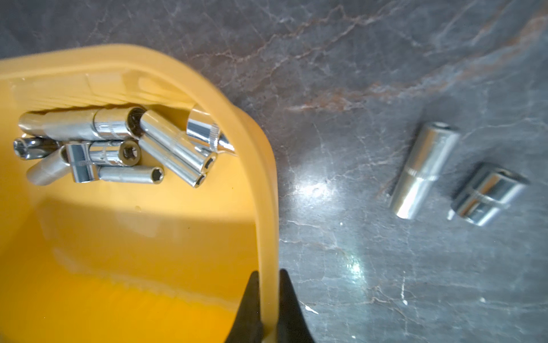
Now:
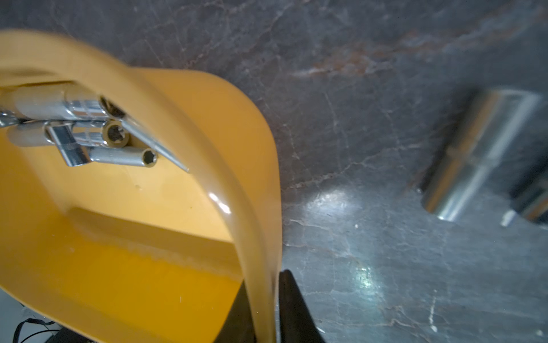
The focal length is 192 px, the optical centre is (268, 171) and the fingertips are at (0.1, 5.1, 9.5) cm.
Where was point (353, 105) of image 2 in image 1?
[335, 132]
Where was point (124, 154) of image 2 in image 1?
[134, 171]
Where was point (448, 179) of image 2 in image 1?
[406, 188]
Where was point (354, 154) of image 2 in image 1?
[337, 169]
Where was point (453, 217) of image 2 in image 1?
[411, 216]
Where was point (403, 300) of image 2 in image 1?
[380, 281]
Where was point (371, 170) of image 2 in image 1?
[351, 180]
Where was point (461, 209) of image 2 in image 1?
[416, 210]
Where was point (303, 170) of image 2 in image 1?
[297, 181]
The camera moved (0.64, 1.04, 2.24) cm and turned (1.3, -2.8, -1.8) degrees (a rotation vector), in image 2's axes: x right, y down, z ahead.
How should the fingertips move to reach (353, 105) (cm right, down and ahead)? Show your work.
In image 1: (335, 132)
Lens distortion: small
Corrected for the turn = (335, 132) rotated by (-1.3, 2.8, 1.8) degrees = (347, 138)
Parallax in y = 138 - 105 = 33 px
Pixels from centre = 138 - 171 = -33 px
Depth = (focal length × move down - pixels from centre × move ahead) / parallax = (192 × 1.04 - (-33) × 2.24) / 33 = (199.68 - (-73.92)) / 33 = 273.6 / 33 = 8.3 cm
Right of the camera ≈ 3.7 cm
Down from the camera ≈ -2.7 cm
Offset = (right, down, depth) - fingertips = (3.7, -2.7, 8.3) - (0.1, 5.1, 9.5) = (3.6, -7.8, -1.2) cm
Would the fingertips close on that exact spot? no
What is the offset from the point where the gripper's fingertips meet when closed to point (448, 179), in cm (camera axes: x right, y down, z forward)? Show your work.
In image 1: (406, 188)
Lens distortion: small
Corrected for the turn = (406, 188) rotated by (-1.3, 2.8, 1.8) degrees = (420, 198)
Parallax in x = 420 - 448 = -28 px
Pixels from centre = 420 - 268 = 152 px
Depth = (focal length × move right - pixels from centre × move ahead) / parallax = (192 × 0.64 - 152 × 2.24) / (-28) = (122.88 - 340.48) / (-28) = -217.6 / (-28) = 7.8 cm
Right of the camera = (x - centre x) × depth / focal length = (448 - 268) × 7.8 / 192 = 7.3 cm
Down from the camera = (y - centre y) × depth / focal length = (179 - 171) × 7.8 / 192 = 0.3 cm
Offset = (right, down, depth) - fingertips = (7.3, 0.3, 7.8) - (0.1, 5.1, 9.5) = (7.2, -4.8, -1.7) cm
Would the fingertips close on that exact spot? no
